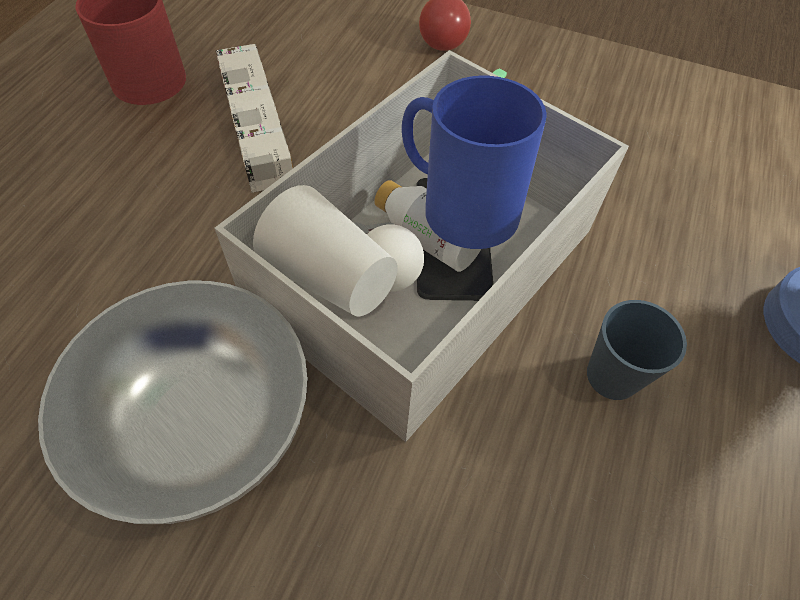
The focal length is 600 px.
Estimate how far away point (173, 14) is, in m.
0.812
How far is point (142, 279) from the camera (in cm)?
58.4
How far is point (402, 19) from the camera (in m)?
0.821
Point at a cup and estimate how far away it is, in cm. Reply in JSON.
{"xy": [638, 345], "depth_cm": 52.9}
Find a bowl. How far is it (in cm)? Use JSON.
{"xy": [173, 402], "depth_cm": 51.4}
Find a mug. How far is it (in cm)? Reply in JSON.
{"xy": [475, 172], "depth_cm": 46.0}
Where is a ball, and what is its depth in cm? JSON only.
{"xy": [444, 23], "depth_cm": 73.5}
